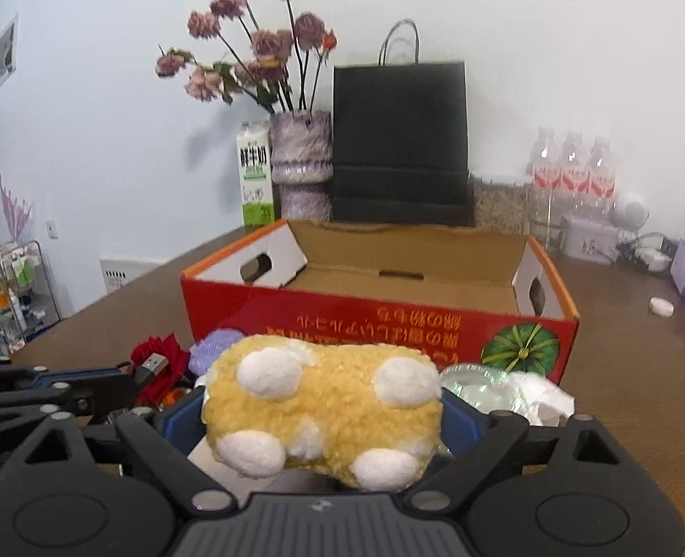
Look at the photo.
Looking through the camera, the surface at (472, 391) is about 187 mm away.
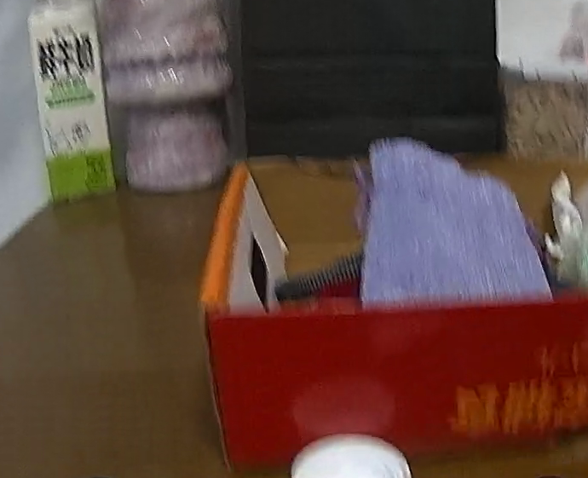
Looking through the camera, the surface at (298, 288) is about 329 mm away.
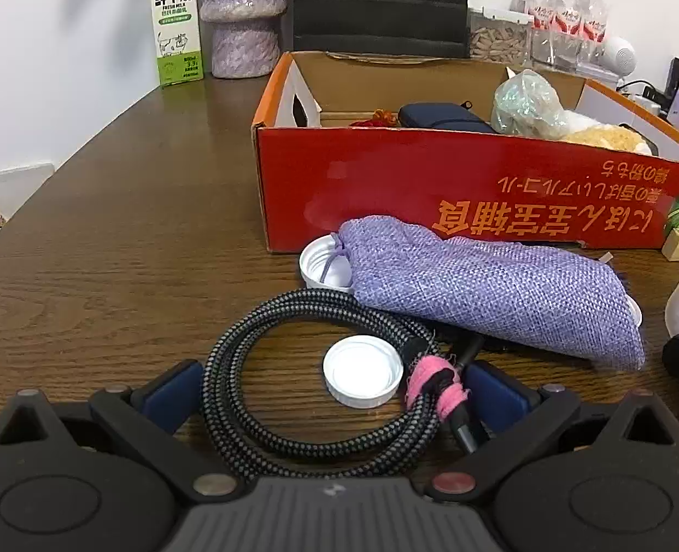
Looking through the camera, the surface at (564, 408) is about 82 mm away.
